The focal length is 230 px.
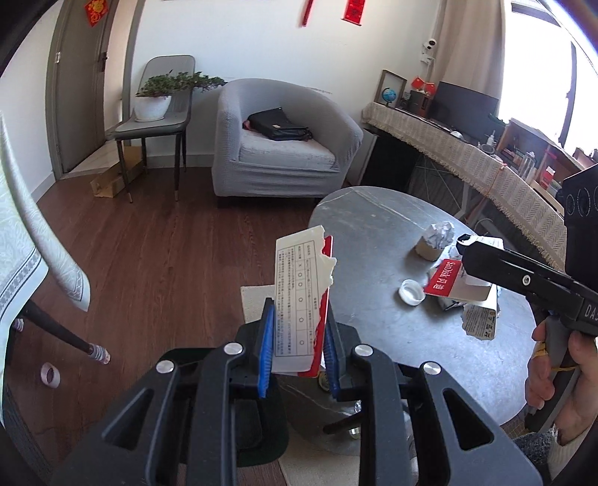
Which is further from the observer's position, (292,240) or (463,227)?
(463,227)

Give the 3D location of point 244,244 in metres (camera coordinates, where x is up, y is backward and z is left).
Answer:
(0.015, -0.997, 0.232)

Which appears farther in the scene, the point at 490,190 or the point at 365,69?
the point at 365,69

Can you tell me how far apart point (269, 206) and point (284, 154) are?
354 mm

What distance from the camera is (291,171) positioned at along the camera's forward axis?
3.441ft

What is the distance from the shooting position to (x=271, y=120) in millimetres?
1155

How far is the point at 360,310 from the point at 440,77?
2.037 meters

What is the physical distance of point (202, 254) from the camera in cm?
89.7

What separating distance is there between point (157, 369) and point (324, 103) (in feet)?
4.652

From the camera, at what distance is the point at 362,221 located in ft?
1.099

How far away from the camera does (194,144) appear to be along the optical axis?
1.354 meters

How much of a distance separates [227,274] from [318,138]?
88.9 centimetres

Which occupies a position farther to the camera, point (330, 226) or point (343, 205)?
point (343, 205)

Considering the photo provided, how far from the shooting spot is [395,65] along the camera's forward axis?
48.90 inches

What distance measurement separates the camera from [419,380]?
0.063 metres

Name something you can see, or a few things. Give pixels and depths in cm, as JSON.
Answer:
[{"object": "round grey marble table", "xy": [374, 231], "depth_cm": 31.8}, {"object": "torn red-and-white card package", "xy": [301, 295], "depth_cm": 11.0}, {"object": "grey armchair", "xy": [283, 149], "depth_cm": 98.6}, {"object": "white cap", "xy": [411, 292], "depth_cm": 23.9}, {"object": "potted plant", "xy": [157, 108], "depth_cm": 86.3}, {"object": "wooden floor", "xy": [169, 262], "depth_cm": 82.5}]

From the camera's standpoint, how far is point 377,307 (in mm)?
215

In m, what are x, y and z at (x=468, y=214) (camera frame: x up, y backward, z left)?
(0.196, -1.081, -1.016)
